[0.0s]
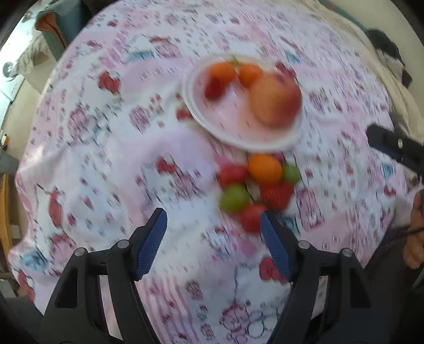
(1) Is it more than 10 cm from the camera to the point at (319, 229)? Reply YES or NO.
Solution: YES
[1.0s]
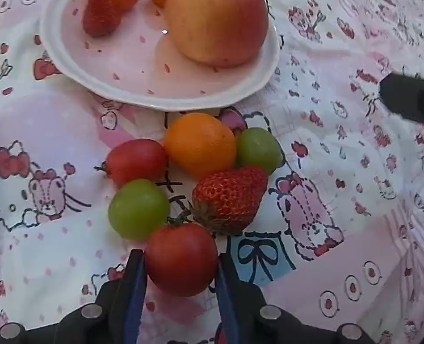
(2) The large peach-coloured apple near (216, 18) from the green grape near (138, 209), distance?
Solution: 13.4 cm
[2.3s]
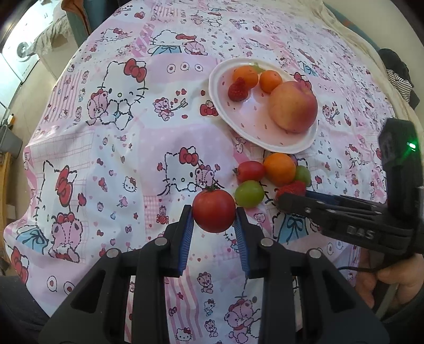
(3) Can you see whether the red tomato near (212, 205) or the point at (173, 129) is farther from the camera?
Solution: the point at (173, 129)
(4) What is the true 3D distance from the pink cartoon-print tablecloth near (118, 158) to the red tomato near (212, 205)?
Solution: 13.2 cm
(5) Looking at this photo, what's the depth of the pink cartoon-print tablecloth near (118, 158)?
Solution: 16.9 cm
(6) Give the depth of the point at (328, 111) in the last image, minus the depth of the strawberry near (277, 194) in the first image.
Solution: 11.0 cm
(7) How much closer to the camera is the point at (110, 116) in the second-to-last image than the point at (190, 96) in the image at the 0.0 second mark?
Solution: 3.9 cm
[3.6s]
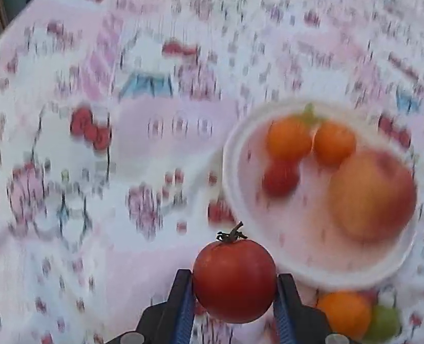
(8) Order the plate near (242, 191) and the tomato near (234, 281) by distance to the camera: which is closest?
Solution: the tomato
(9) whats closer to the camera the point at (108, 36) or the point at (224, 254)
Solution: the point at (224, 254)
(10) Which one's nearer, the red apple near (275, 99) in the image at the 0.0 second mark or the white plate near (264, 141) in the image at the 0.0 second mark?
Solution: the red apple
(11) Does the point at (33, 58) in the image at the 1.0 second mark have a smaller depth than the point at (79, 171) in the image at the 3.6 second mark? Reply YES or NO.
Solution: YES
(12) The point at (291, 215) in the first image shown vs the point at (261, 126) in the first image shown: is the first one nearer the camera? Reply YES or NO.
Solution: YES
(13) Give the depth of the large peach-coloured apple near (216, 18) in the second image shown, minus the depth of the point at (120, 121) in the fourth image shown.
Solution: -10.7 cm
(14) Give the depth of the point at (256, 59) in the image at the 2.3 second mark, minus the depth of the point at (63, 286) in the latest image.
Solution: 5.8 cm
